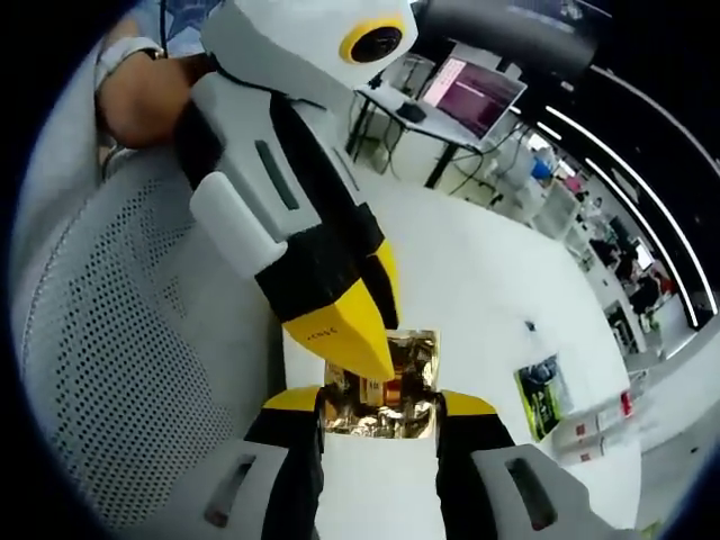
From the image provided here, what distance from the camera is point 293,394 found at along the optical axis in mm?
93

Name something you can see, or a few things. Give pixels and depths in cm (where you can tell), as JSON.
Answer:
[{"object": "table", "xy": [474, 282], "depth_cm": 35.7}, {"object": "green-and-black packet", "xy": [538, 388], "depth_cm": 26.8}, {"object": "gold foil sachet", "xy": [379, 387], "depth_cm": 11.5}, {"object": "white perforated chair", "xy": [124, 338]}, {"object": "bottles", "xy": [595, 433]}]

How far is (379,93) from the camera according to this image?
0.56m

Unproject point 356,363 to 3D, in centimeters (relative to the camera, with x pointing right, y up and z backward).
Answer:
(-0.7, -2.9, -8.0)

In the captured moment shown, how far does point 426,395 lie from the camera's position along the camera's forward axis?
4.49 inches

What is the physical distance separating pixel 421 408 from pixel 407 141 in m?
1.99

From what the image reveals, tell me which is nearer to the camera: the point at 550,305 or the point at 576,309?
the point at 550,305

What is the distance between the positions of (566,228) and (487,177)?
1.18 meters

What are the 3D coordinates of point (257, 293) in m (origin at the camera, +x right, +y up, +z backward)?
(-0.117, -0.011, -0.215)

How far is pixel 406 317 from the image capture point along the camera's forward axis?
10.45 inches

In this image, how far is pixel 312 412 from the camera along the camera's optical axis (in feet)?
0.27

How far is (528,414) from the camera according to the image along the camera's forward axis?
23.6 centimetres

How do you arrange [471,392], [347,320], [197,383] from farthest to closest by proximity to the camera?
[471,392] → [197,383] → [347,320]

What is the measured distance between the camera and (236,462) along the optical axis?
4.4 cm

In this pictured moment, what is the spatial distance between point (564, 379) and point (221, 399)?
1.666 ft

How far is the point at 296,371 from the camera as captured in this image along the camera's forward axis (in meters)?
0.18

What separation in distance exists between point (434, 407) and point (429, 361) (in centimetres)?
2.7

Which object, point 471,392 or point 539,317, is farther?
point 539,317
